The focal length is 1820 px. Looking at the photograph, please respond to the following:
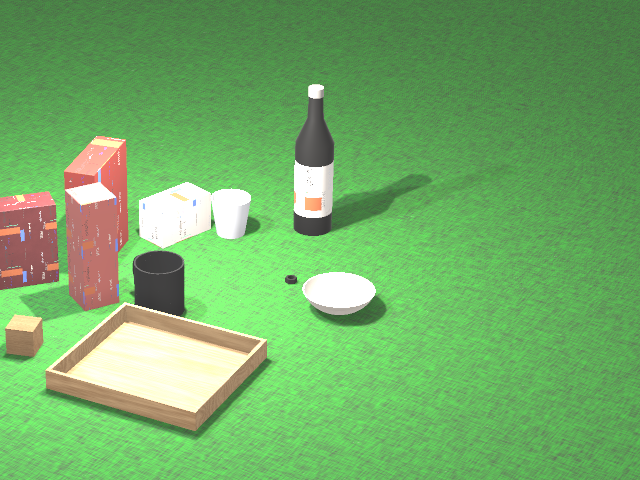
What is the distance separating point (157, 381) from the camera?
309.6cm

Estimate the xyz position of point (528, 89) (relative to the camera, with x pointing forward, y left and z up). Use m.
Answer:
(4.292, -0.491, 0.354)

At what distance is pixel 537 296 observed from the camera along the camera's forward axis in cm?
340.2

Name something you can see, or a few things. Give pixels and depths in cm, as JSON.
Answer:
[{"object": "mug", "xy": [160, 281], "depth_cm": 324.6}, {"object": "cube", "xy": [24, 335], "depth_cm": 314.6}]

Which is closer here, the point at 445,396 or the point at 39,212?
the point at 445,396

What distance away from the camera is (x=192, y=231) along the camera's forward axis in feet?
11.72

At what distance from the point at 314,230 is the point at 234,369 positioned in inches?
22.91

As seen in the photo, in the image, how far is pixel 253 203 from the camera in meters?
3.72

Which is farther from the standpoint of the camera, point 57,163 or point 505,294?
point 57,163

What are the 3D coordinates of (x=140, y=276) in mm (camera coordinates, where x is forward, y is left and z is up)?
(3254, 320, -65)

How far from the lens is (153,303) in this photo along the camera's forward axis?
128.61 inches

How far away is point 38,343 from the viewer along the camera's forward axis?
317.8cm

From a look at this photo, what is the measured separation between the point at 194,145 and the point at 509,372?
3.582 ft

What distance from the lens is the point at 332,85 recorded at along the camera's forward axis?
14.046ft

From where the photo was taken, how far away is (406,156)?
155.10 inches

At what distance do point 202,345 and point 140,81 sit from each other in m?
1.22

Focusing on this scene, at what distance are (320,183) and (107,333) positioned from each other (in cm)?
56.8

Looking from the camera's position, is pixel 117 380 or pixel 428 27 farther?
pixel 428 27
